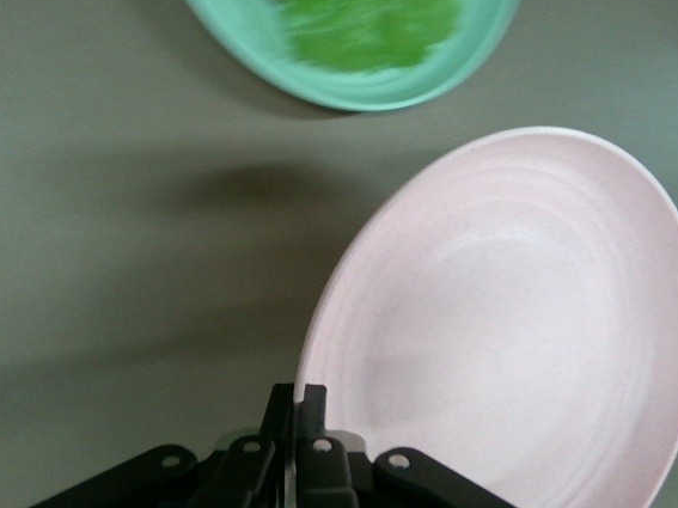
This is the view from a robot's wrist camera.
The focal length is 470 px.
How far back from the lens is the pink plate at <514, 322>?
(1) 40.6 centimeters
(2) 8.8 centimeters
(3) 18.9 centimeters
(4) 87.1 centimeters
(3) 18.9 centimeters
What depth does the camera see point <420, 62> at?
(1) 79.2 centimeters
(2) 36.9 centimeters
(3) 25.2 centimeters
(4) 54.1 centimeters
(3) 25.2 centimeters
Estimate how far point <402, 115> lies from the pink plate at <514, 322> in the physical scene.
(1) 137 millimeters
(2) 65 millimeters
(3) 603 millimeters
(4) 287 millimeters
(1) 137 millimeters
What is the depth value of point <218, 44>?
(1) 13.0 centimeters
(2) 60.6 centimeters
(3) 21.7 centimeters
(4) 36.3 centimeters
(3) 21.7 centimeters
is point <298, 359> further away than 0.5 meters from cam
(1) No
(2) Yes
(1) No
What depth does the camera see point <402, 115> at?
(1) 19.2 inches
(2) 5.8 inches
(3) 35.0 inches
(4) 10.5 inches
(4) 10.5 inches
